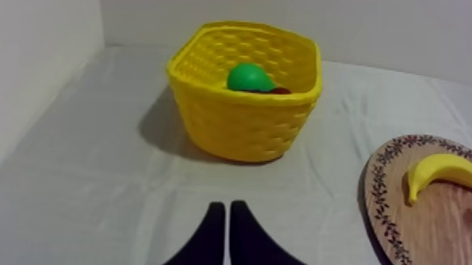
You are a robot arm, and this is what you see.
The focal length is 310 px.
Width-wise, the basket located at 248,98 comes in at 172 millimetres.
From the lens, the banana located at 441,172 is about 341 millimetres away.
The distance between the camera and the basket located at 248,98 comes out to 312 millimetres.
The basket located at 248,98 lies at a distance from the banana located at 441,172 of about 287 millimetres.
